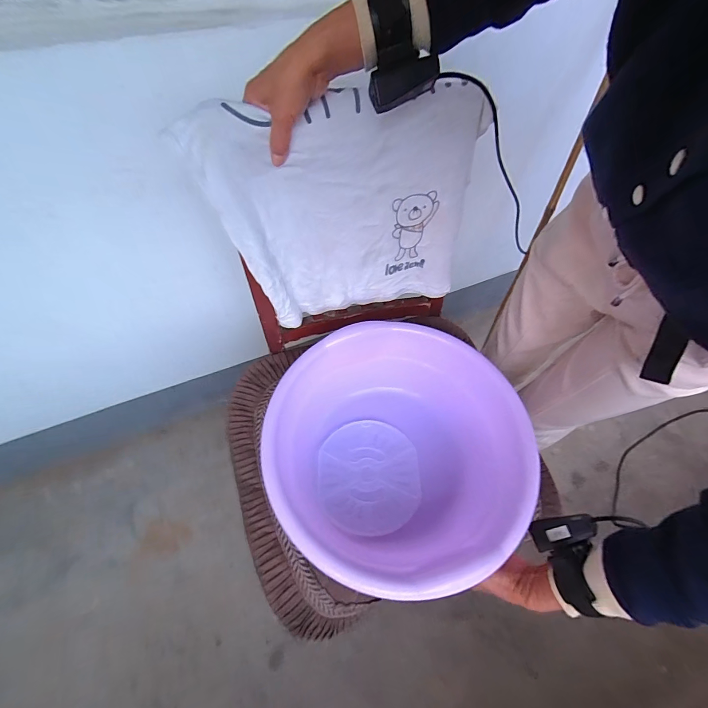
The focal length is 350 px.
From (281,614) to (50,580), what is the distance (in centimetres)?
80.1

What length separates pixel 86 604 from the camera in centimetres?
84.5

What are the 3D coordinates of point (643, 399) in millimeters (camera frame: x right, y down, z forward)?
(415, 64, 497)

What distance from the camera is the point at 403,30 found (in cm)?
32.9

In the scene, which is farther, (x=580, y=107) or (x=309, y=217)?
(x=580, y=107)

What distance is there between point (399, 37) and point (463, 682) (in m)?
1.154

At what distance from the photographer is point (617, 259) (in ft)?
1.374

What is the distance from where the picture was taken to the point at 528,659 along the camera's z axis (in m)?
0.791

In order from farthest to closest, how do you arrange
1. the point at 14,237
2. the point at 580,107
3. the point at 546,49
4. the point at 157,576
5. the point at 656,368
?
the point at 157,576, the point at 580,107, the point at 546,49, the point at 14,237, the point at 656,368

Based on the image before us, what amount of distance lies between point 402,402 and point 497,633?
2.182 ft

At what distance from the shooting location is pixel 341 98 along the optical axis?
0.400 m

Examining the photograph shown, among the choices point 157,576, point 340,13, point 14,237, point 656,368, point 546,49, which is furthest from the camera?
point 157,576

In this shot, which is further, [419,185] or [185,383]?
[185,383]

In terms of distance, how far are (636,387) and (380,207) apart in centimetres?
43.9

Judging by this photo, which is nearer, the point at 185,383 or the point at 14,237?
the point at 14,237

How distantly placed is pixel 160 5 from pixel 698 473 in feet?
5.101

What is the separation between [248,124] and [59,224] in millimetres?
340

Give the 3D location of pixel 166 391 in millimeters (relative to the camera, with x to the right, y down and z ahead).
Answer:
(-493, 99, 912)

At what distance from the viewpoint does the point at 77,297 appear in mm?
604

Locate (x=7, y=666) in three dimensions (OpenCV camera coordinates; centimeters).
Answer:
(-83.4, 75.4, 83.6)

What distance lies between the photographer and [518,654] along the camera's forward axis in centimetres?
79.6

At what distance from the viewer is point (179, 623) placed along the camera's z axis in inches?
33.15

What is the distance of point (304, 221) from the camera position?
18.74 inches
